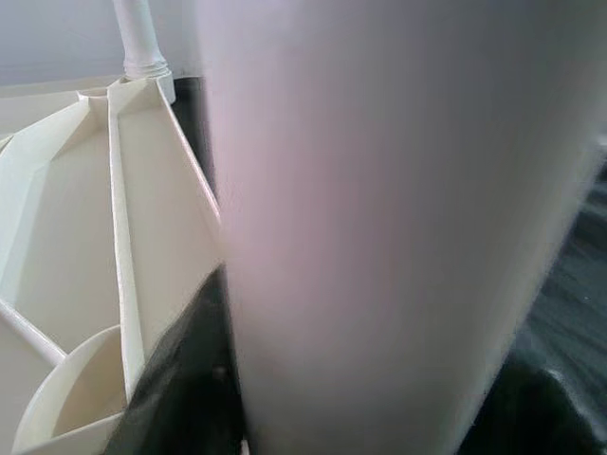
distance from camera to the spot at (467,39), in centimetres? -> 4.7 cm.
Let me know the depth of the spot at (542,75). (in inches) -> Approximately 1.8 in.
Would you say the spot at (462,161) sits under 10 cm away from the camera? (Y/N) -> Y.
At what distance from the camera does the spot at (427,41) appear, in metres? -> The spot at (427,41) sits about 0.048 m away.
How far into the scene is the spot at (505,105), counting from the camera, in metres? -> About 0.048 m.
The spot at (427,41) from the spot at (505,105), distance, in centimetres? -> That's roughly 1.3 cm.
